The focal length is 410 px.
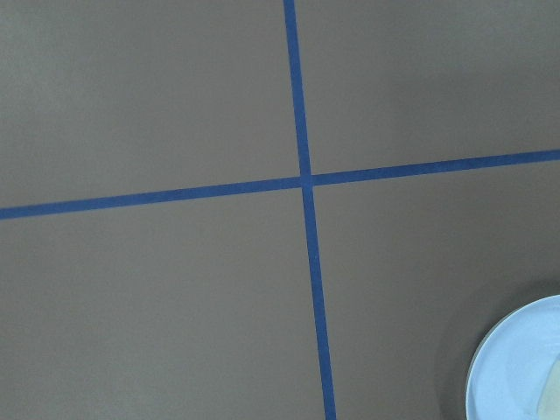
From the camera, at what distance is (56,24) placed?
0.376 metres

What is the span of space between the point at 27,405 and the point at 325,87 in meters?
0.403

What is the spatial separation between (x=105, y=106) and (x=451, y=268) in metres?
0.351

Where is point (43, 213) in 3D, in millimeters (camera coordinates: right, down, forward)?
(-219, 2, 375)

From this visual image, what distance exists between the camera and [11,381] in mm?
373

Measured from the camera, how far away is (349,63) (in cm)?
37.6

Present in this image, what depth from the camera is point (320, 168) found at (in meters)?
0.375

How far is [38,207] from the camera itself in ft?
1.229

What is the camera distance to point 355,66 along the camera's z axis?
0.376 metres

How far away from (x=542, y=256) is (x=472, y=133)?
13.0 centimetres

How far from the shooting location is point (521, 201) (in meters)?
0.374

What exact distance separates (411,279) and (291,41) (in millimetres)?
246

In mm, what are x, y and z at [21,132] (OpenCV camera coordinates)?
(-239, -73, 375)

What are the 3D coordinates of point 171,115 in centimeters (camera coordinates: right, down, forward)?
(-10.0, -8.9, 37.5)

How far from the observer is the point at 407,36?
14.79 inches

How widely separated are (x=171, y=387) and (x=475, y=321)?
0.933 feet

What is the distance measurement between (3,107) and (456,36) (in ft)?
1.396

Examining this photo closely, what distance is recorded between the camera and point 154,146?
375 millimetres
